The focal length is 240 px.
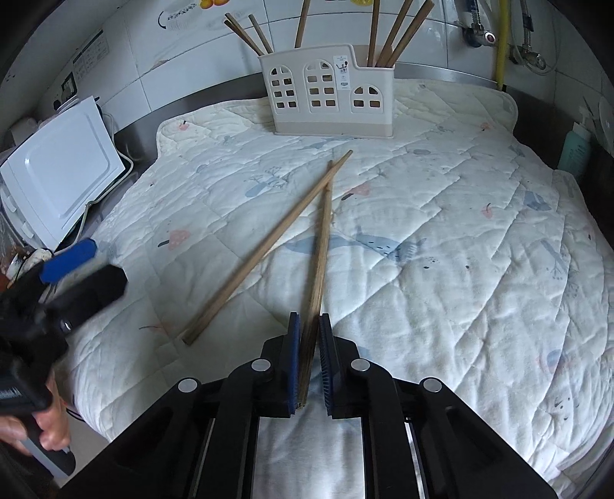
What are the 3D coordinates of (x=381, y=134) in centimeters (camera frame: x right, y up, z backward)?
(10.6, 17.9, -28.8)

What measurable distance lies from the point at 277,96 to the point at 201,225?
243 mm

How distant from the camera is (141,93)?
0.353 meters

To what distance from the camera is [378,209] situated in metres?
0.186

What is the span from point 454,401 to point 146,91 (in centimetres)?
68.8

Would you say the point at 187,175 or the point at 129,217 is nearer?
the point at 129,217

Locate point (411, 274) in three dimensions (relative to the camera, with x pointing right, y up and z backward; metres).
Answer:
(0.067, -0.008, -0.141)

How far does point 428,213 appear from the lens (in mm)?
174

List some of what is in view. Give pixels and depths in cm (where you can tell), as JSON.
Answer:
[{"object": "cream house-shaped utensil holder", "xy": [330, 96], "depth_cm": 26.7}, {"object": "white appliance", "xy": [58, 173]}, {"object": "quilted mat", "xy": [441, 200], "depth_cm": 18.4}]

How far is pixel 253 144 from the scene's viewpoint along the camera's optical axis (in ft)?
1.101

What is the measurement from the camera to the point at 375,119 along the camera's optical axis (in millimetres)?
273

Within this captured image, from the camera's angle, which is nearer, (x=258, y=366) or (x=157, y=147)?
(x=258, y=366)

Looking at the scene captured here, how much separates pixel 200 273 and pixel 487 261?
0.215m

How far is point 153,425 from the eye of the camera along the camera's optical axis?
1.84 inches

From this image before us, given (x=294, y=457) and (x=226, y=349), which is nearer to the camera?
(x=294, y=457)

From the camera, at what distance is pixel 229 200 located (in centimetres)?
22.8

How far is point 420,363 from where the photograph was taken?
104 millimetres

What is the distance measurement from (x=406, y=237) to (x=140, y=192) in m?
0.392
